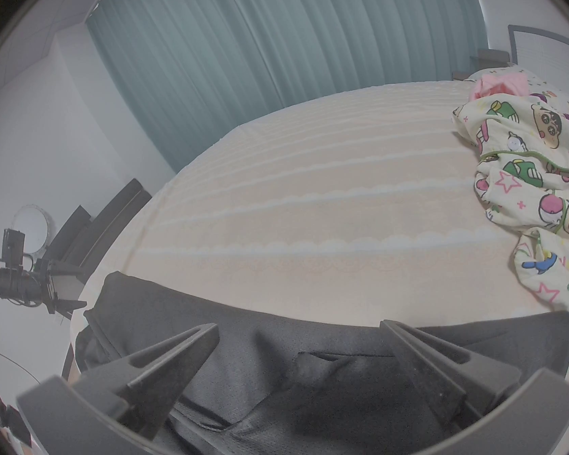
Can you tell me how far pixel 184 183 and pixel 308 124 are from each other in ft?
1.457

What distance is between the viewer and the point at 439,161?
6.84 inches

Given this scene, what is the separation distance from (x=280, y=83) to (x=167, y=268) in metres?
1.479

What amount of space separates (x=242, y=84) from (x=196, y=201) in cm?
138.6

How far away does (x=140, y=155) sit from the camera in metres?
1.658

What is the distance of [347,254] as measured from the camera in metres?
0.142

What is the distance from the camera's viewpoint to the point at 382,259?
126mm

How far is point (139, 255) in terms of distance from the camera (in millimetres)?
321

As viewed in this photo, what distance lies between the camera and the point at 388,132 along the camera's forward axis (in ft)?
0.893

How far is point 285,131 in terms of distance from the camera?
1.636 ft

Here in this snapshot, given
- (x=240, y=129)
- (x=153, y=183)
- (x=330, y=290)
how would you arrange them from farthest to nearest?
1. (x=153, y=183)
2. (x=240, y=129)
3. (x=330, y=290)

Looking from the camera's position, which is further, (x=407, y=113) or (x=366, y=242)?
(x=407, y=113)

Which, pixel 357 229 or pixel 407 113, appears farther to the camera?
pixel 407 113

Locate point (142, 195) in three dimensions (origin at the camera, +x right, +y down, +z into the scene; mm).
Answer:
(-1610, -384, 1670)

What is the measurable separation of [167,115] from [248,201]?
6.801ft

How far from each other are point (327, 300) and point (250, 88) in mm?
1637

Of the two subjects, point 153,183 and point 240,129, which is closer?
point 240,129

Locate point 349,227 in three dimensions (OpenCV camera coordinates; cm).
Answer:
(6.2, 0.0, 16.1)

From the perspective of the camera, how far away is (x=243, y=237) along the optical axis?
213 millimetres

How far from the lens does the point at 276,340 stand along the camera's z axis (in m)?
0.107

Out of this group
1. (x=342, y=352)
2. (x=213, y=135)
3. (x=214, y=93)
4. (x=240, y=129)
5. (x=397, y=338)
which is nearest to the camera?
(x=397, y=338)

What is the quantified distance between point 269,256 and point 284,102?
4.862 ft

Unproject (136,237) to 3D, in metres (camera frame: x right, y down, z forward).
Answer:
(-0.426, 0.023, 0.420)
